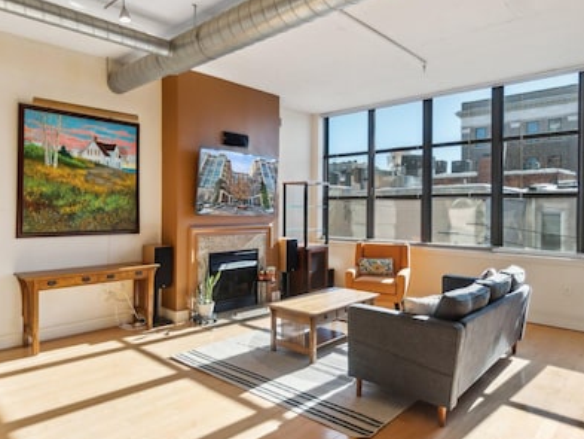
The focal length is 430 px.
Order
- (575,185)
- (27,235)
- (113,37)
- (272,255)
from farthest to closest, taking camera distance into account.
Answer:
(272,255)
(575,185)
(27,235)
(113,37)

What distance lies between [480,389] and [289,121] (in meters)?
5.23

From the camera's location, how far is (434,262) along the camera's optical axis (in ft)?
21.4

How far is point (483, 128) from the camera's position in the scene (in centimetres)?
628

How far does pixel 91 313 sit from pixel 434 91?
219 inches

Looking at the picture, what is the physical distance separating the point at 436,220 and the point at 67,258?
5.13m

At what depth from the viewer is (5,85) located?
163 inches

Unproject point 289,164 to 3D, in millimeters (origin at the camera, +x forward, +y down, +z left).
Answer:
(7612, -970, 77)

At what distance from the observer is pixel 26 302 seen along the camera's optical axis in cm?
424

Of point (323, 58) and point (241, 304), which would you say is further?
point (241, 304)

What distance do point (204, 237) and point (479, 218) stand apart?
3.87 meters

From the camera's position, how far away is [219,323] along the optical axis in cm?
532

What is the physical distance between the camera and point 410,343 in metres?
3.16

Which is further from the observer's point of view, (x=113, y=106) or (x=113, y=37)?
(x=113, y=106)

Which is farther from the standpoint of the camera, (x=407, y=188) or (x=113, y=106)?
(x=407, y=188)

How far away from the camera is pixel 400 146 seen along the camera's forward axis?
7119 millimetres

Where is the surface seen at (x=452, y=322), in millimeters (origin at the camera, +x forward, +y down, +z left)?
(3061, 693, -1077)

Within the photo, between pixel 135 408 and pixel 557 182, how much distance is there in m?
5.51

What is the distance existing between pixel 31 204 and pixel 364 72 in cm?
419

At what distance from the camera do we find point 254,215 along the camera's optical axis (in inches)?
247

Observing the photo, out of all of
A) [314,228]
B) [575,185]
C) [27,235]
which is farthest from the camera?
[314,228]

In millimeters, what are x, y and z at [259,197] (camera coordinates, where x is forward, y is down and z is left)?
(6263, -327, 493)

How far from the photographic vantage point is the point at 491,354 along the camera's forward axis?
3.65 m
